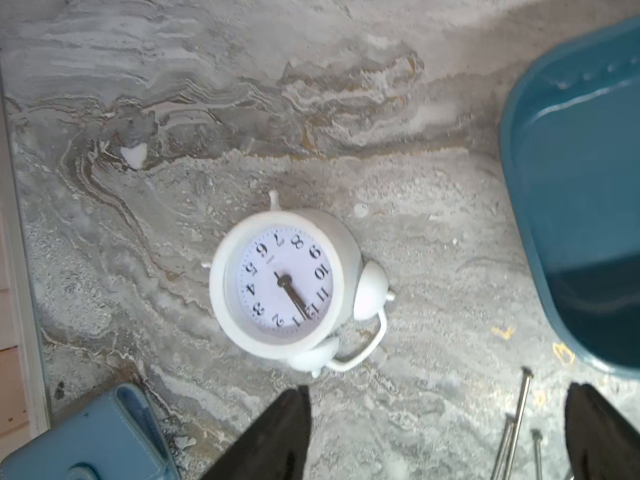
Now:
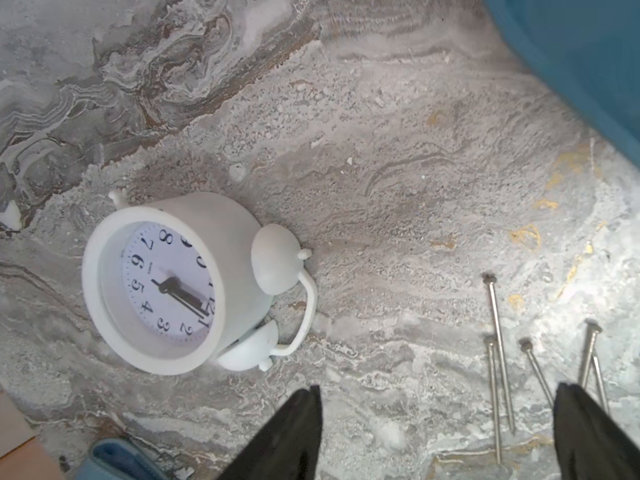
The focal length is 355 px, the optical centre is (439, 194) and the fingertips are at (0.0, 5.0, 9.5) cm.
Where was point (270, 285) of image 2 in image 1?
[359, 311]
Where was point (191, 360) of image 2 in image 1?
[276, 350]
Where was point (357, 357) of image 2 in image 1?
[396, 395]
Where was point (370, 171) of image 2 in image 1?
[467, 256]
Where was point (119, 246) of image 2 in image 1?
[255, 233]
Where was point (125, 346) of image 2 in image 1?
[227, 317]
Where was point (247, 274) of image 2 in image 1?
[351, 297]
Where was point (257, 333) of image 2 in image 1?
[327, 345]
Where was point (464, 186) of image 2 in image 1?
[533, 297]
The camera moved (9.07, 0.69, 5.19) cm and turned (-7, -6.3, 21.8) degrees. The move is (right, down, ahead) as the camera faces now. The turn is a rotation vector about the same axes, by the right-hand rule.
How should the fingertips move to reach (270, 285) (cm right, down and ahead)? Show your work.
In image 1: (359, 311)
Lens distortion: small
Corrected for the turn = (359, 311) rotated by (7, 6.3, -21.8) degrees = (439, 277)
Shift in x = 439 - 270 = 169 px
Pixels from centre = 439 - 439 = 0 px
Depth = (focal length · move right - pixels from centre · move ahead) / shift = (355 · 9.07 - 0 · 5.19) / 169 = (3219.85 - 0) / 169 = 3219.85 / 169 = 19.1 cm
Right of the camera ≈ -9.1 cm
Down from the camera ≈ 4.6 cm
Offset = (right, down, depth) - fingertips = (-9.1, 4.6, 19.1) - (0.0, 5.0, 9.5) = (-9.1, -0.4, 9.6) cm
Is that point where the fingertips would close? no
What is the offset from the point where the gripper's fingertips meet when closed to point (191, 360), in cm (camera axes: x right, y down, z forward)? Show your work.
In image 1: (276, 350)
Lens distortion: small
Corrected for the turn = (276, 350) rotated by (7, 6.3, -21.8) degrees = (382, 335)
Shift in x = 382 - 191 = 191 px
Pixels from centre = 382 - 439 = -57 px
Depth = (focal length · move right - pixels from centre · move ahead) / shift = (355 · 9.07 - (-57) · 5.19) / 191 = (3219.85 - (-295.83)) / 191 = 3515.68 / 191 = 18.4 cm
Right of the camera ≈ -12.8 cm
Down from the camera ≈ 8.1 cm
Offset = (right, down, depth) - fingertips = (-12.8, 8.1, 18.4) - (0.0, 5.0, 9.5) = (-12.8, 3.1, 8.9) cm
Is that point where the fingertips would close? no
